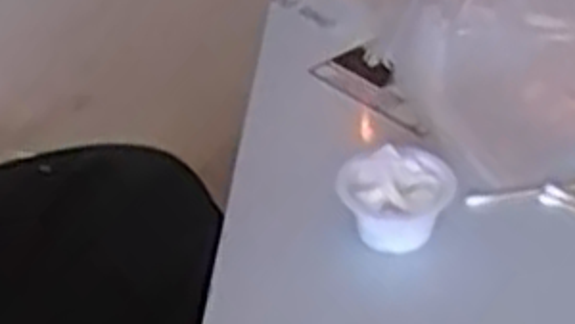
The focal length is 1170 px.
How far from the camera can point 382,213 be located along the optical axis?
0.536 m

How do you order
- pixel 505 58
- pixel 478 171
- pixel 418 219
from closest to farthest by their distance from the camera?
1. pixel 418 219
2. pixel 478 171
3. pixel 505 58

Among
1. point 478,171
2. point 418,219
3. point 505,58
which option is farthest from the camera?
point 505,58

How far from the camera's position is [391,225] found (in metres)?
0.537

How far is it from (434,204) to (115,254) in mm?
165

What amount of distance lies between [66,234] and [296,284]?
12.6 cm

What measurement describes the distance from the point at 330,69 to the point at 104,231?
0.549 ft

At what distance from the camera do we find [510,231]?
1.846ft

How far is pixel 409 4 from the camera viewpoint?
70.9 centimetres

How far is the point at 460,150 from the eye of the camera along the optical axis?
0.608 m

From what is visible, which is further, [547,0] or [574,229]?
[547,0]

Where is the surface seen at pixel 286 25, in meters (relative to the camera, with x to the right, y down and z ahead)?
(-0.001, -0.086, 0.736)

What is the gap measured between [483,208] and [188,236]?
0.480 ft

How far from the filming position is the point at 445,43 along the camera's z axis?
2.206ft

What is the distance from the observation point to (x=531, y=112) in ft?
2.067

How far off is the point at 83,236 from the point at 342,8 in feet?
0.769

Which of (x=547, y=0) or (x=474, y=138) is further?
(x=547, y=0)

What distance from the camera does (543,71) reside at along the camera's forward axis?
2.140 feet

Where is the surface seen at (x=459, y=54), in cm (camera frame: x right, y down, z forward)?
(9.7, -6.1, 66.4)

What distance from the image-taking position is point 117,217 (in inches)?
23.05

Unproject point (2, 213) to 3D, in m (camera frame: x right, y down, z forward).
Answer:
(-0.146, 0.026, 0.600)

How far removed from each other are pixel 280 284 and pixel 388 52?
192mm
